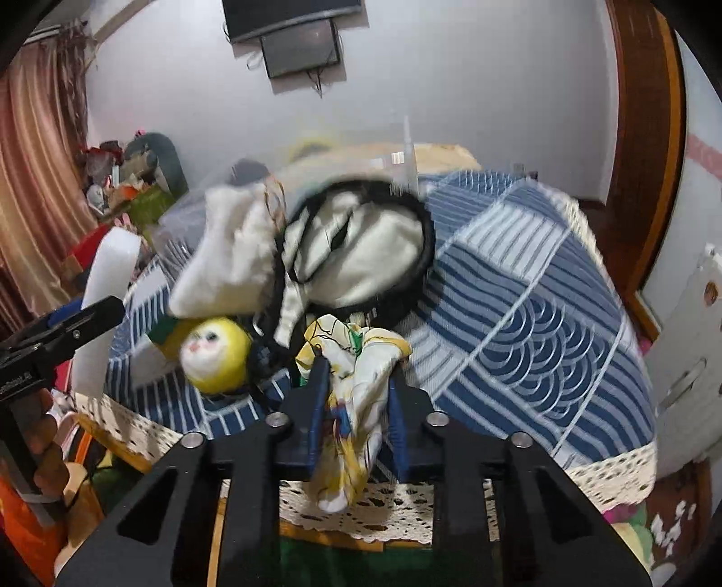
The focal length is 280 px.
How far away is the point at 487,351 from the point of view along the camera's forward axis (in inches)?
5.62

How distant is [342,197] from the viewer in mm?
168

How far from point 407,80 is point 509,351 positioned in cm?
157.9

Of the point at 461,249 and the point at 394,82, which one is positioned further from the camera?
the point at 394,82

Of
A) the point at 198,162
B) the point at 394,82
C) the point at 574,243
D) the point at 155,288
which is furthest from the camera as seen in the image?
the point at 198,162

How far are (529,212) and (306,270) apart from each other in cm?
19.7

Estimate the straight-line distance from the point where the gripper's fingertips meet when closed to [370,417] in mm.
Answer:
30

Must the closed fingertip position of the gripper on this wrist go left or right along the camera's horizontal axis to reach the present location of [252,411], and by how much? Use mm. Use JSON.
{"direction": "left", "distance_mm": 62}

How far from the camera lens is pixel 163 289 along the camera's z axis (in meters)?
0.282

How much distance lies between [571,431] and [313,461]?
12.4 centimetres

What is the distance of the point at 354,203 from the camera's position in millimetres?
163

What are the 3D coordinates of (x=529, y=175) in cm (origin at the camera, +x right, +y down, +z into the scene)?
(101.0, -71.9, 125.5)

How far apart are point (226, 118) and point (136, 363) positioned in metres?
1.660

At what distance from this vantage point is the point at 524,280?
0.164 m

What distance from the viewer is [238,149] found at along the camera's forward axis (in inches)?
56.09

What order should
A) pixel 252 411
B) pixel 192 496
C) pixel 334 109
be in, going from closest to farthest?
pixel 192 496, pixel 252 411, pixel 334 109

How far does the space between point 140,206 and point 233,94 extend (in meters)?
0.836

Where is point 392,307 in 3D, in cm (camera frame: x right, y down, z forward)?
(2.2, 0.4, 15.7)

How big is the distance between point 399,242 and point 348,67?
60.08 inches

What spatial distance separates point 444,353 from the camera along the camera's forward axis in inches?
5.88

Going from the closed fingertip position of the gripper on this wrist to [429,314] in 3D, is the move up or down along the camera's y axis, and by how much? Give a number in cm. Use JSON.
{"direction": "up", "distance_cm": 2.8}

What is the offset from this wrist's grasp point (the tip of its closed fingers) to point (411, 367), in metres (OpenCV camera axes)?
(0.031, 0.000, 0.020)

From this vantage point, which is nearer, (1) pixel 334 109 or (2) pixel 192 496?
(2) pixel 192 496

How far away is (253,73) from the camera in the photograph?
1.099 metres

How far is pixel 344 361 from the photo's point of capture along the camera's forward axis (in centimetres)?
11.5

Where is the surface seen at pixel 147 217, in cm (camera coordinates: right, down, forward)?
(-120.6, -48.5, 126.0)

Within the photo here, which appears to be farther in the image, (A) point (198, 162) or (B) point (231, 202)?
(A) point (198, 162)
